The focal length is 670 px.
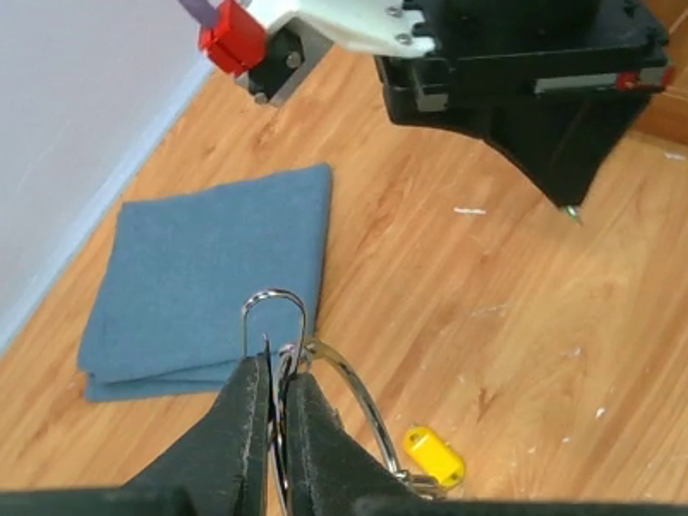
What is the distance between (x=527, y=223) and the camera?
1.672 ft

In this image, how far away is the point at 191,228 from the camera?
0.644 metres

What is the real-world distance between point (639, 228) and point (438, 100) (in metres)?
0.281

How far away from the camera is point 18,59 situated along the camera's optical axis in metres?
0.668

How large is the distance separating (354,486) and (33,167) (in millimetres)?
728

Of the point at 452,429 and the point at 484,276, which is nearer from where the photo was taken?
the point at 452,429

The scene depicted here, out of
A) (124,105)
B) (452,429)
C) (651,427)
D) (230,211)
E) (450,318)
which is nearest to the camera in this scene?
(651,427)

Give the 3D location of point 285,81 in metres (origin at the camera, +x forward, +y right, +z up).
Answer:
(0.253, -0.022, 0.066)

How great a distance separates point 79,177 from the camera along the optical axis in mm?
753

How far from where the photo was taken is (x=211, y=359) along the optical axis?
552 millimetres

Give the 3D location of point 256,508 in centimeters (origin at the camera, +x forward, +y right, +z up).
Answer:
(7.0, -0.9, -2.7)

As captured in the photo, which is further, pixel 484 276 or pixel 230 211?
pixel 230 211

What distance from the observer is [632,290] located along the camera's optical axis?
1.473 ft

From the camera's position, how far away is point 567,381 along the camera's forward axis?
1.428ft

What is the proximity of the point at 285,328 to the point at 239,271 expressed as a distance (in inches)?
3.36

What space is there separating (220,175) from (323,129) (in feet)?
0.397

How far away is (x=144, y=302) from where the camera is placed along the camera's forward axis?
0.619 meters
